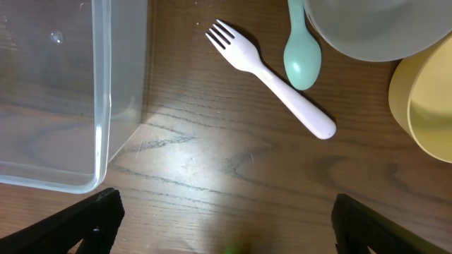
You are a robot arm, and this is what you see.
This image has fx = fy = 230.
| the white bowl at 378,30 left-right relation to gripper | right |
| jaw tip to the white fork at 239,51 distance | 5.9 inches |
| pre-approach fingertip alignment for the green spoon | right 2.7 inches and up 1.8 inches |
| the white bowl distance along gripper axis | 5.7 inches |
| lateral gap from the jaws to the container at 73,41 | left 5.7 inches |
| the container at 73,41 height off gripper centerline, wrist view | up 2.2 inches |
